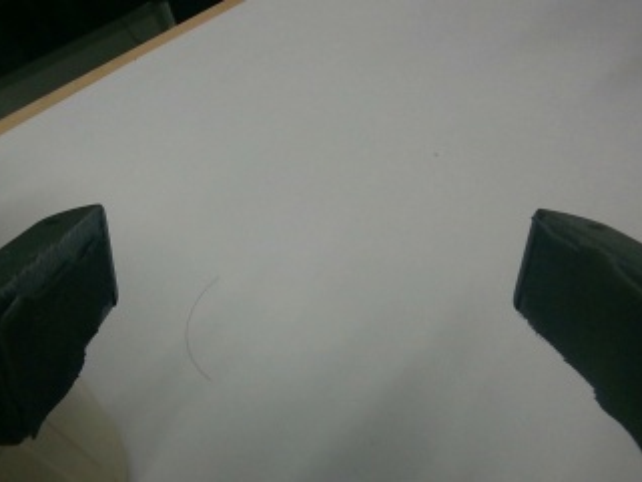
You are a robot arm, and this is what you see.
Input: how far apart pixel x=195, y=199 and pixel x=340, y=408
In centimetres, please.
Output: 13.7 centimeters.
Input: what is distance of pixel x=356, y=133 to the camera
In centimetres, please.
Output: 24.6 centimeters.
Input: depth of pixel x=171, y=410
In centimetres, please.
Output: 14.5 centimeters.
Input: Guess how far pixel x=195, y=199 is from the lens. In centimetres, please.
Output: 22.7 centimeters.
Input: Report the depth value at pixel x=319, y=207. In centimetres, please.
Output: 20.6 centimeters.
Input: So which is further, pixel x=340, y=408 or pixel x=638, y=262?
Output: Pixel x=340, y=408.
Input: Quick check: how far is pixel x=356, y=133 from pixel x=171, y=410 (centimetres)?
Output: 17.1 centimeters.
